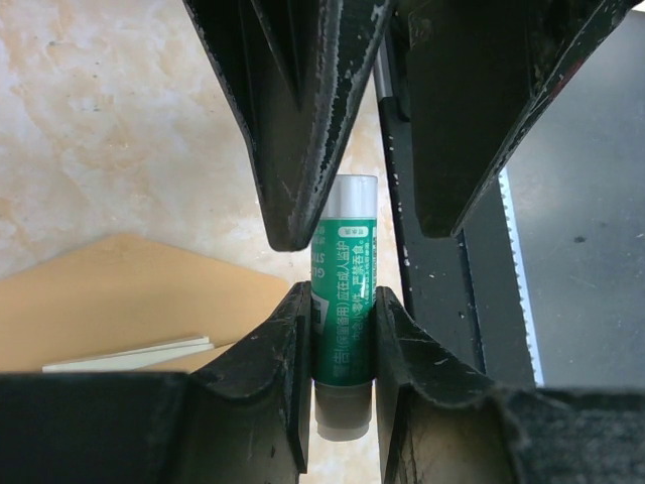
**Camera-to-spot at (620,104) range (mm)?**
510 millimeters

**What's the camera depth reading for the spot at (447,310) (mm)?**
368 millimeters

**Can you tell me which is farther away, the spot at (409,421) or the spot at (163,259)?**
the spot at (163,259)

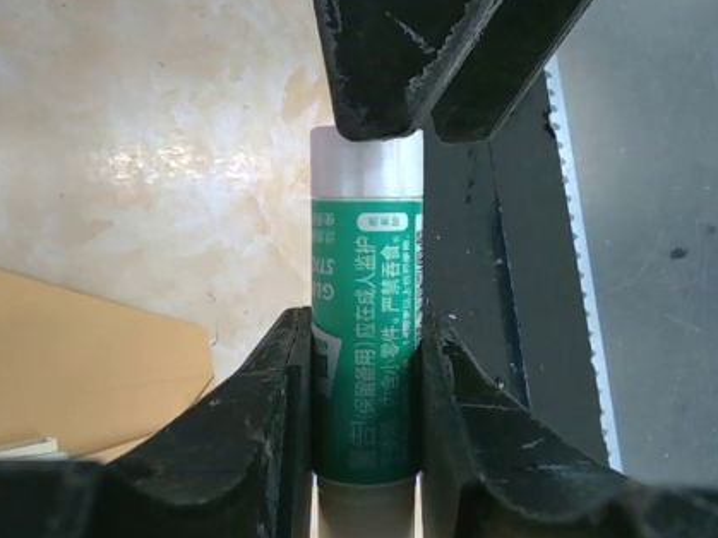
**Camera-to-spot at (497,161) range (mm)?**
394 millimeters

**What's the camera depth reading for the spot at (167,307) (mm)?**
291 millimeters

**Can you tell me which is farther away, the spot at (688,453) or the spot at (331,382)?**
the spot at (688,453)

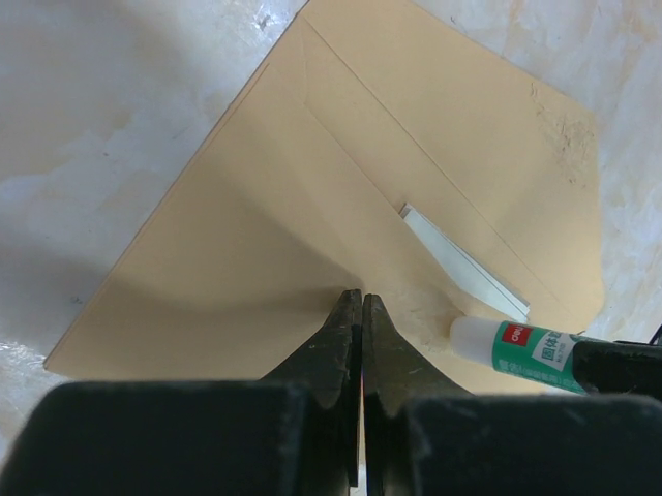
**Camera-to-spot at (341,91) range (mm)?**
127 millimeters

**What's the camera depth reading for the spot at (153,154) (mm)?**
110 millimeters

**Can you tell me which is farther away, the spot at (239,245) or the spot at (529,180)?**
the spot at (529,180)

